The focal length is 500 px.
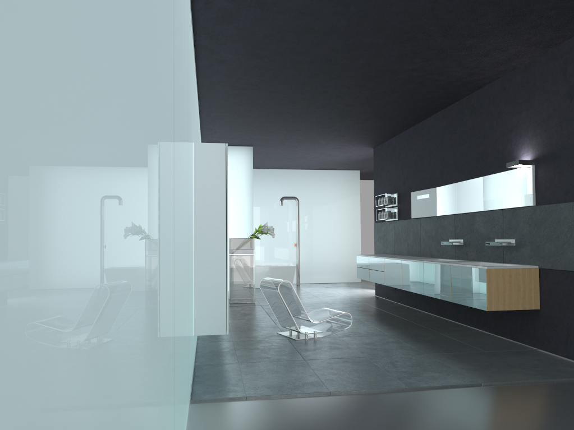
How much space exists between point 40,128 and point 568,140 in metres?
6.51

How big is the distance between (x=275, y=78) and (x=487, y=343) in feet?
15.6

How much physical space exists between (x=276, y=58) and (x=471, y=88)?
3302 millimetres

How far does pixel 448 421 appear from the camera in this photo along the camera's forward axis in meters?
3.93

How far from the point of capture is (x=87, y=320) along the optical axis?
72 centimetres

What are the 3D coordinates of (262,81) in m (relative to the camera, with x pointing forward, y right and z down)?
(7.39, -0.36, -1.97)

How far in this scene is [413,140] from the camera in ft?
34.0

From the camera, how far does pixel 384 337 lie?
728cm

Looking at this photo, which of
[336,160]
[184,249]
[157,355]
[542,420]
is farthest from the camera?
[336,160]

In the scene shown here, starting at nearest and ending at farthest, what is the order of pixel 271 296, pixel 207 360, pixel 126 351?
pixel 126 351, pixel 207 360, pixel 271 296

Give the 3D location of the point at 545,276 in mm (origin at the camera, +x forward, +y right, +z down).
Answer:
(6282, 3269, 782)

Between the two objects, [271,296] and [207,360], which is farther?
[271,296]

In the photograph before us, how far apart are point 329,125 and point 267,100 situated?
86.3 inches

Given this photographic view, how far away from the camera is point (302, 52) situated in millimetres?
6265

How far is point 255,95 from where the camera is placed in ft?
26.6

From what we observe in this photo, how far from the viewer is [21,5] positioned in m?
0.48

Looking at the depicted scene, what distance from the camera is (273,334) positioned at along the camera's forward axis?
7.52 meters

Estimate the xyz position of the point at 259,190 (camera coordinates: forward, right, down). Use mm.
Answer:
(16236, -896, -803)

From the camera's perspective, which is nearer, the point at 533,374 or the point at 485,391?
the point at 485,391

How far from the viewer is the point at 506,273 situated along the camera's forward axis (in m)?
6.31

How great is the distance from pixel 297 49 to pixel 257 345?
3920mm

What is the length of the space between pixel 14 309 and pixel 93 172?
14.0 inches

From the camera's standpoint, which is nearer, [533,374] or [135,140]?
[135,140]
